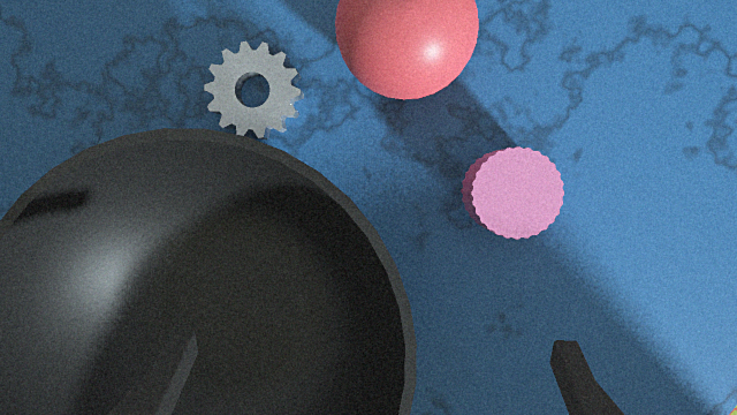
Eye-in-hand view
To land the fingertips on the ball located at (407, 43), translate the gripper 0.008 m right, 0.067 m up and 0.043 m forward.
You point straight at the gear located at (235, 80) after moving 0.047 m left and 0.050 m up.
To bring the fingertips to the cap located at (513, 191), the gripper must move 0.042 m right, 0.023 m up and 0.044 m forward.
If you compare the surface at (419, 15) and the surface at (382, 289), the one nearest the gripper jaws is the surface at (382, 289).
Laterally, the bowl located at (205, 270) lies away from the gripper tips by 0.058 m left.
